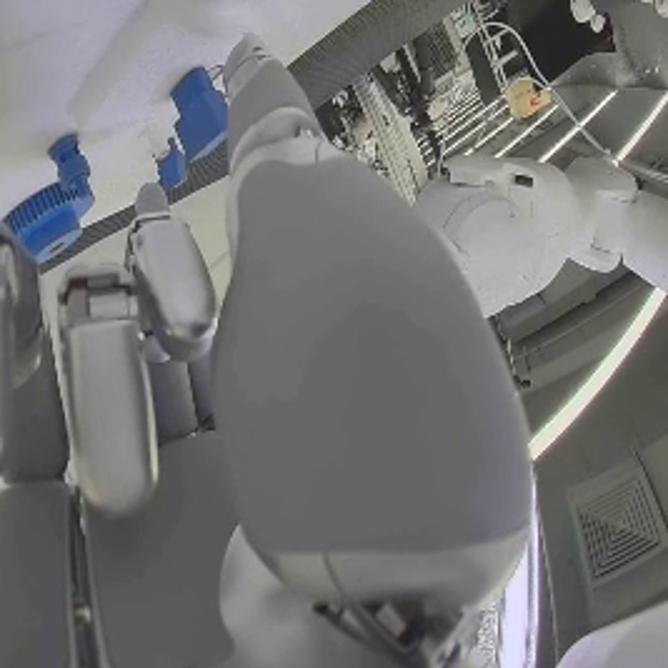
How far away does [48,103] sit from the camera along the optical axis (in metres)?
0.07

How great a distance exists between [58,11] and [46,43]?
0.033 feet

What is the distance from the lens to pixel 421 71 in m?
0.63

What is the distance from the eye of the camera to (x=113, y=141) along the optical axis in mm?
129

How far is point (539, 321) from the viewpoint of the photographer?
357.0 cm

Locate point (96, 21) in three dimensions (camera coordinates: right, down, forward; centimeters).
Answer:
(-6.0, -6.3, 5.5)

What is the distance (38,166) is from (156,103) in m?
0.06

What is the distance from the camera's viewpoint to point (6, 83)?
0.05 meters

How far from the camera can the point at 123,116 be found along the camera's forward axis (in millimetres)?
113

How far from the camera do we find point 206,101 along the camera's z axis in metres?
0.11

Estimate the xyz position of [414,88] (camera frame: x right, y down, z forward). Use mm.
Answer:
(200, -425, 674)

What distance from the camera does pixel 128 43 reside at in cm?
7.3

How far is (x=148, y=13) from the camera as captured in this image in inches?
2.63

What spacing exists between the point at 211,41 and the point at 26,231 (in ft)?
0.38

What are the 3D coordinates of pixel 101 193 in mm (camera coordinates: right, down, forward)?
(-158, -71, 185)
